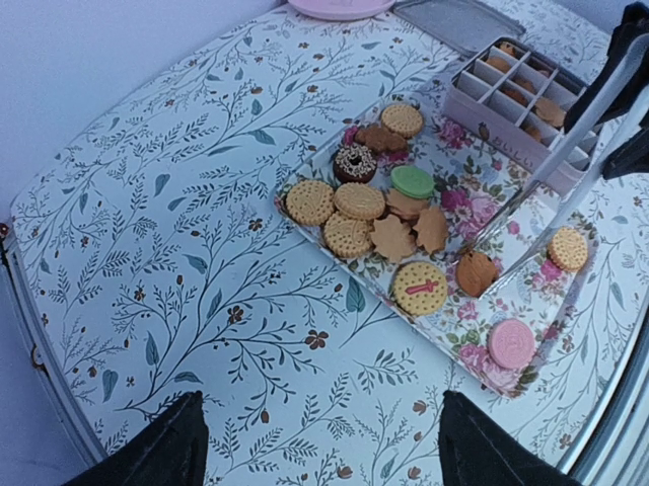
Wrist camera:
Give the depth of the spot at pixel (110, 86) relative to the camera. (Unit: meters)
About 0.419 m
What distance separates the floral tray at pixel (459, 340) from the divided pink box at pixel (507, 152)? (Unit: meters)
About 0.209 m
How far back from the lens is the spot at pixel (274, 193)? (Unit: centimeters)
About 34.8 cm
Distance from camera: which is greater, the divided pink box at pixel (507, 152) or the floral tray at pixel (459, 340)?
The divided pink box
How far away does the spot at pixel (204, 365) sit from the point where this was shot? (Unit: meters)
About 0.278 m
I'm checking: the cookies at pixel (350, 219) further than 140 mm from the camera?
Yes
